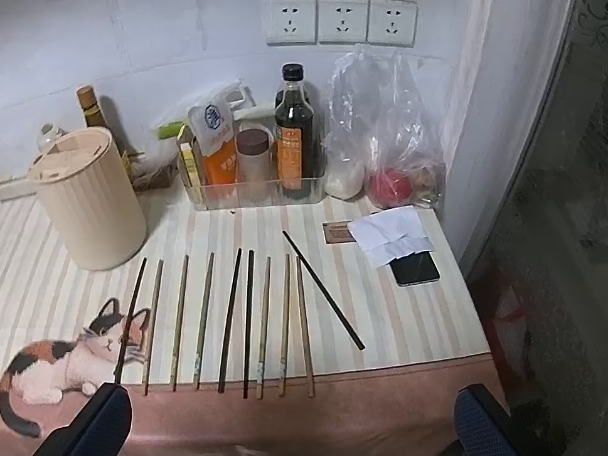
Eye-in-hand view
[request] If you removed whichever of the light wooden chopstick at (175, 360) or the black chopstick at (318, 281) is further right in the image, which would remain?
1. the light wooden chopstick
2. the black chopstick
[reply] 1. the light wooden chopstick
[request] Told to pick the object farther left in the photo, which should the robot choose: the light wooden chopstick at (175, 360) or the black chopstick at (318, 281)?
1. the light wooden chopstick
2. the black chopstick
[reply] 1. the light wooden chopstick
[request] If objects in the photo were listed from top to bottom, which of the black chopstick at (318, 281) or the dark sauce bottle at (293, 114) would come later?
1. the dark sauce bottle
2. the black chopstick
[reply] 2. the black chopstick
